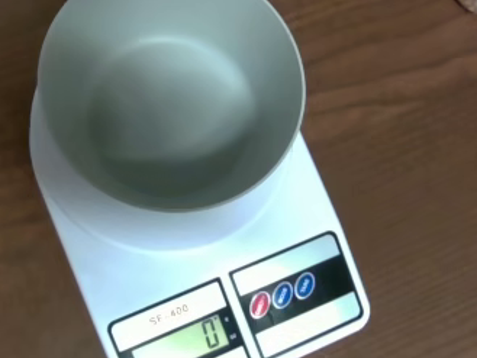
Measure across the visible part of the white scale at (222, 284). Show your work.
Actual size ≈ 15.0 cm
Opposite edges: (73, 269), (317, 172)
Size in the image = sqrt((317 - 73)^2 + (269 - 172)^2) = 263 px
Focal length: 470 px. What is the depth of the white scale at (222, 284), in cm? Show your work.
Distance = focal length * actual size / size in the image = 470 * 15.0 / 263 = 26.8 cm
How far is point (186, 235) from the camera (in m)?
0.249
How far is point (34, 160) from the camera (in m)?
0.236
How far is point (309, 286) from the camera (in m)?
0.273
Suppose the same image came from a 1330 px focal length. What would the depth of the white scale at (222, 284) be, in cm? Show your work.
Distance = focal length * actual size / size in the image = 1330 * 15.0 / 263 = 75.9 cm
